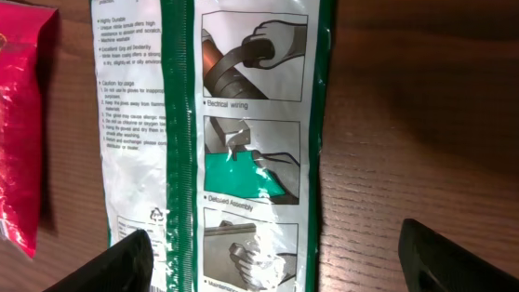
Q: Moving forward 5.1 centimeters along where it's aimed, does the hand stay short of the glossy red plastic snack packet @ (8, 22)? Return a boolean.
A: True
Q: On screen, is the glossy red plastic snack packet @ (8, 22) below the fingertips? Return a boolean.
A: False.
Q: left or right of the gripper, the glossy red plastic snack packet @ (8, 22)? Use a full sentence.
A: To line up with the glossy red plastic snack packet @ (8, 22), the gripper must shift left.
